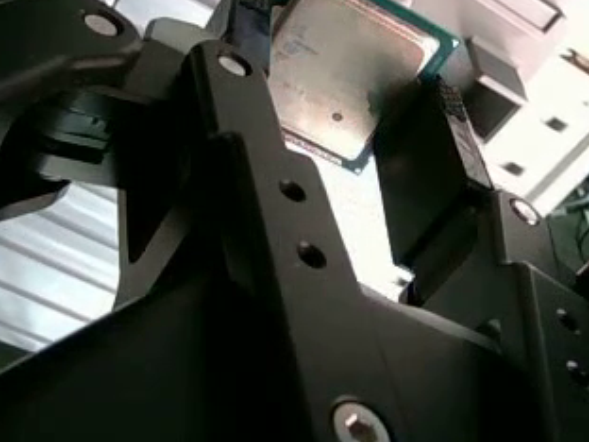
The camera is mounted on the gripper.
In the comparison between the point at x=516, y=131 and the point at x=100, y=38, the closer to the camera is the point at x=100, y=38.
The point at x=76, y=229 has a depth from the camera of 52.1 centimetres.
The z-distance from the camera to the point at x=95, y=386 is 6.6 centimetres.
Between the point at x=286, y=223 and the point at x=546, y=31, the greater distance from the camera belongs to the point at x=546, y=31.
The depth at the point at x=159, y=322 is 7.5 centimetres.
In the real scene, the point at x=516, y=131 and the point at x=76, y=229 are separated by 30.1 centimetres, point to point.
